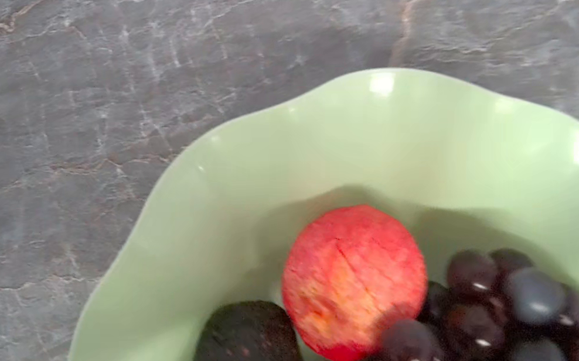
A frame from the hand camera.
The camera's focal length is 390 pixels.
Less than 12 cm between the lens and the fruit bowl at (407,105)?
a. Yes
b. No
=> b
Camera-to-surface at (128,267) range?
a. 25 cm
b. 14 cm
=> b
Please report the distance between the lens and the surface at (460,159).
a. 16 cm
b. 8 cm
=> a
How far away does the surface at (323,30) sit from the point where this was shot?
a. 13 cm
b. 22 cm
=> b
Does the gap between the lens and the surface at (29,322) exceed 40 cm?
a. No
b. Yes
=> a
Who's farther from the camera here, the surface at (388,212) or the surface at (268,322)?
a. the surface at (268,322)
b. the surface at (388,212)
=> b
Tell me if the surface at (303,64) is beyond 10 cm from the camera.
a. Yes
b. No
=> a
